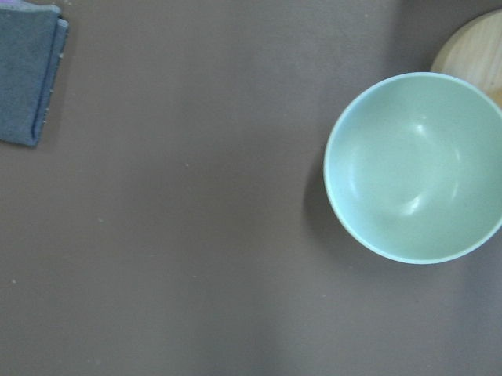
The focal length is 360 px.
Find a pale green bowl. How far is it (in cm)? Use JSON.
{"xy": [413, 154], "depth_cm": 30.2}
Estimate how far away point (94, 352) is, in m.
0.324
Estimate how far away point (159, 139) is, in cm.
32.3
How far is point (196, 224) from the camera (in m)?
0.320
